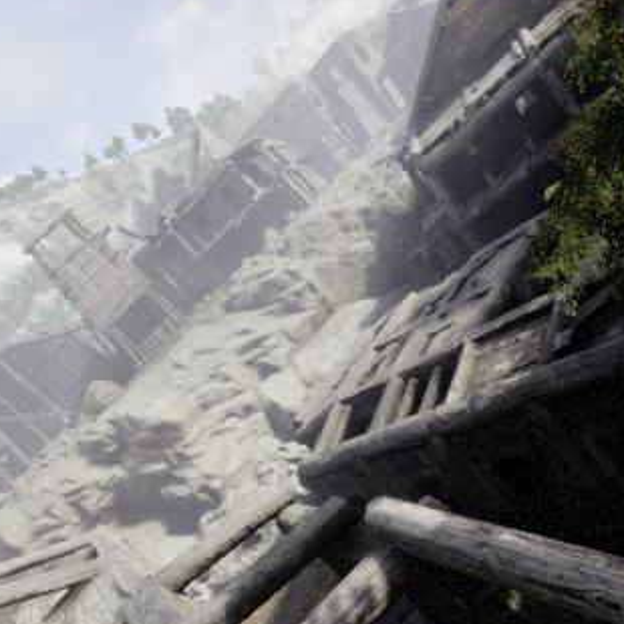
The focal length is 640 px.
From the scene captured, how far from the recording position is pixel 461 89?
78.1 feet

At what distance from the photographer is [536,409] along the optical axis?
965 cm

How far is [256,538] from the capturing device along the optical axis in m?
20.2

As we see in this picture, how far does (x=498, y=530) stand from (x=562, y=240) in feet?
13.4

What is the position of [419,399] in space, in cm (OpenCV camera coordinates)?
(237, 200, 1423)

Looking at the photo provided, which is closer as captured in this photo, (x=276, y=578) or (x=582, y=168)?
(x=276, y=578)

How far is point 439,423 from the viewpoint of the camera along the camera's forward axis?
438 inches

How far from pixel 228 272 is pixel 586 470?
1340 inches

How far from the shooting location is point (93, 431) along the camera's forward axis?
26.3 metres

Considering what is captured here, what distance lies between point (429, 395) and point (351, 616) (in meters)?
8.27

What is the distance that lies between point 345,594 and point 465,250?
25.9m

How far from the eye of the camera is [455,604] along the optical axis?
755 centimetres

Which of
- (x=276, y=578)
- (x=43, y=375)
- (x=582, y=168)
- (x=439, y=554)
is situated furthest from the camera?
(x=43, y=375)

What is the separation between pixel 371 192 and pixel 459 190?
13.0 metres

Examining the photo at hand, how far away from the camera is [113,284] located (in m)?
33.9

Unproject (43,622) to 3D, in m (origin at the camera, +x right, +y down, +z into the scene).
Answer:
(-5.52, 6.35, 12.10)

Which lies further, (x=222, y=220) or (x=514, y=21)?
(x=222, y=220)

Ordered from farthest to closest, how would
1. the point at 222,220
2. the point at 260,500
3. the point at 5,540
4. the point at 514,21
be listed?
the point at 222,220 > the point at 5,540 > the point at 514,21 > the point at 260,500

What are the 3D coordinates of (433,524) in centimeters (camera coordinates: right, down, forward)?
(95, 167, 485)

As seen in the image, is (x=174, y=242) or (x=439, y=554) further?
(x=174, y=242)

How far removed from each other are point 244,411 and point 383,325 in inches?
332

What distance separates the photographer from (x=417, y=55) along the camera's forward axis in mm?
70897

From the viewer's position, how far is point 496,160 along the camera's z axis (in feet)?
80.5
